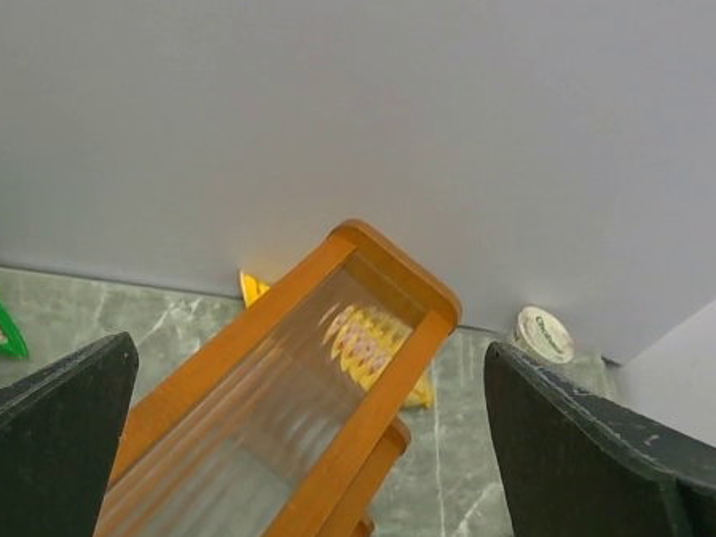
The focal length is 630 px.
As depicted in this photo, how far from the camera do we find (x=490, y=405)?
142mm

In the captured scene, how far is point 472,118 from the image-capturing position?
610 mm

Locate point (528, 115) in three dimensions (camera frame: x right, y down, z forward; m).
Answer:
(0.166, -0.149, 0.618)

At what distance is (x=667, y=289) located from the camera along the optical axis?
88.8 centimetres

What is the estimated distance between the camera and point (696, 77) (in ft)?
2.000

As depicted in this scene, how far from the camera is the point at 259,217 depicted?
2.177 feet

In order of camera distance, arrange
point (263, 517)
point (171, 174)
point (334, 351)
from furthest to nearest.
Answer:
point (171, 174), point (334, 351), point (263, 517)

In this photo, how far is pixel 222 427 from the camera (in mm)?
314

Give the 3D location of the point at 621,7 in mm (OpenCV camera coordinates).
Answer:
(222, -221, 537)

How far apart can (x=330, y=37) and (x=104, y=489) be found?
0.453 m

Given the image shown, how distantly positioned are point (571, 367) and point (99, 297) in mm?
686

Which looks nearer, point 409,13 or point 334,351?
point 334,351

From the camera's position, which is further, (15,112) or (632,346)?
(632,346)

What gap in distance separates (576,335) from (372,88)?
1.928 feet

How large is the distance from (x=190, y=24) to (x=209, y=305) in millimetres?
336

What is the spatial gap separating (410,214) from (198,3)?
325 mm

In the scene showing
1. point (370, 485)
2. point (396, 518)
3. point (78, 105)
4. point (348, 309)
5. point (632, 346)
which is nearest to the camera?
point (348, 309)

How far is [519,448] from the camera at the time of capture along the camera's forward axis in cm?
12.0

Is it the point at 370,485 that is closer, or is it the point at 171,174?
the point at 370,485

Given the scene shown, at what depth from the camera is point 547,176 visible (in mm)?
689

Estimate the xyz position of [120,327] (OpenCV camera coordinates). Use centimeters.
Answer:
(-25.1, 6.2, 64.7)

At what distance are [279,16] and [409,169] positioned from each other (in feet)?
0.711

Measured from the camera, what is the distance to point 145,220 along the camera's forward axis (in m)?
0.634
